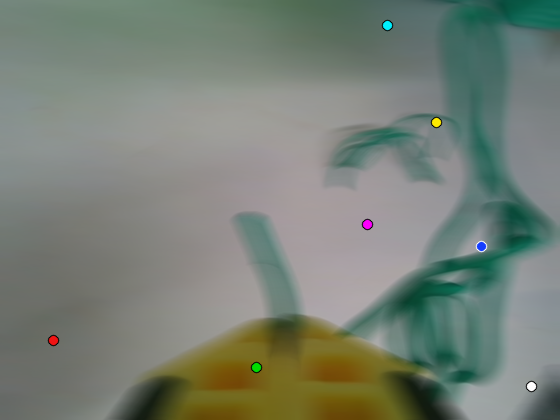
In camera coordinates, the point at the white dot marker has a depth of 27.1 centimetres.
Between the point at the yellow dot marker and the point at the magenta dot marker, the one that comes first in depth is the point at the magenta dot marker.
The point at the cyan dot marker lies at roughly 31.5 centimetres from the camera.
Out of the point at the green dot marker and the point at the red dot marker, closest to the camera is the point at the green dot marker.
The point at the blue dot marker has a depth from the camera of 29.1 centimetres.
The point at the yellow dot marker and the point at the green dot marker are 30.2 centimetres apart.
